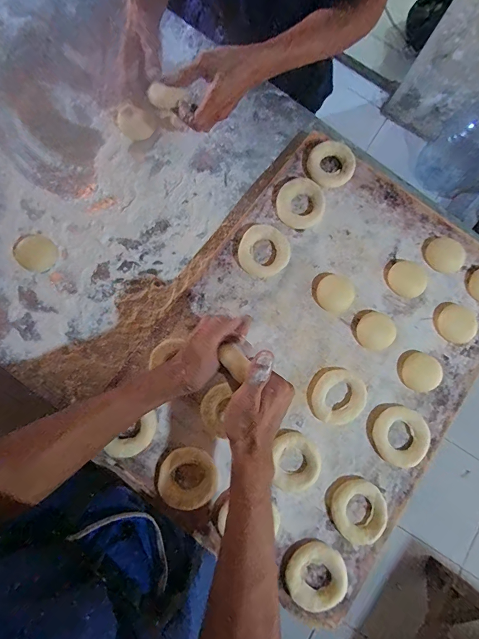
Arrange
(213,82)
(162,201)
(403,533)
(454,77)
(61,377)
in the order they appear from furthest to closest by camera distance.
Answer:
(454,77)
(403,533)
(162,201)
(61,377)
(213,82)

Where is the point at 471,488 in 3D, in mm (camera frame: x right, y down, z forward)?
(958, 698, 1427)

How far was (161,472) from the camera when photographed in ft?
1.459

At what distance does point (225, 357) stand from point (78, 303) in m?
0.278

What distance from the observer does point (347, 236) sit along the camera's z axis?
54.0 centimetres

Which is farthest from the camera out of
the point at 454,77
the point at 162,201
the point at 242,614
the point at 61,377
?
the point at 454,77

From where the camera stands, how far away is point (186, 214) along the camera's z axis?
1.827 feet

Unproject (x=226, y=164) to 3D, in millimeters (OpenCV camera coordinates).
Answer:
(-21, -261, 581)

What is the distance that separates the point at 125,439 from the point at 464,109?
1.849 meters

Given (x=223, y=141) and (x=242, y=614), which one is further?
(x=223, y=141)

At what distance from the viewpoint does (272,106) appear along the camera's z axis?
0.602 metres

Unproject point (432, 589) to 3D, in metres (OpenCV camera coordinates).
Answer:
(0.688, 0.962, 1.232)

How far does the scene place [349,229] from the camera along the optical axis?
1.782 ft

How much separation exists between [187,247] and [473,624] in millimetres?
1462

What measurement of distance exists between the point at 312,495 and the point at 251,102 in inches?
24.95

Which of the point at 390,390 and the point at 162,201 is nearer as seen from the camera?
the point at 390,390

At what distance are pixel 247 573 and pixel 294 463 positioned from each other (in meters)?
0.165

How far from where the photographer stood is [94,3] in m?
0.614

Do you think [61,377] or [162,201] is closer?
[61,377]

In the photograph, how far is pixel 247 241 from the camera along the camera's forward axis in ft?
1.686

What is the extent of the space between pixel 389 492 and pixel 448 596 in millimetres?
1114

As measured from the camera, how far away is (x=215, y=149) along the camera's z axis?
58.2 cm

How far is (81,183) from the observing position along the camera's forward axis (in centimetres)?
55.0
